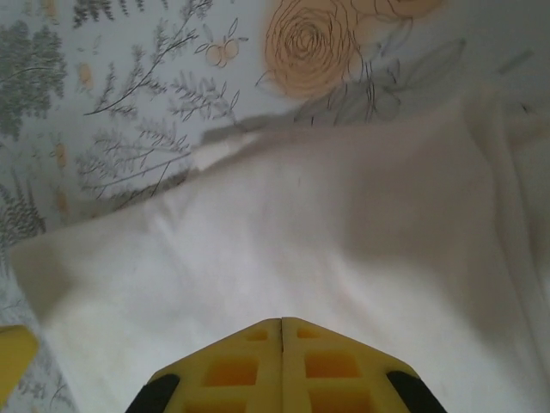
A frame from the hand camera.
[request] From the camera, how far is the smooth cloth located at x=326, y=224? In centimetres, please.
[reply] The depth is 13.1cm.
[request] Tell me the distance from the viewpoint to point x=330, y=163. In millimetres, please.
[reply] The camera is 128mm from point x=330, y=163.
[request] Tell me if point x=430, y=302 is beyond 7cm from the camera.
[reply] yes
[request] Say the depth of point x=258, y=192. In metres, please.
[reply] Its depth is about 0.144m.
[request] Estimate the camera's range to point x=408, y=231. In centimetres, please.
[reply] Roughly 11.7cm.
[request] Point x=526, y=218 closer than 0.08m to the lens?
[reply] no
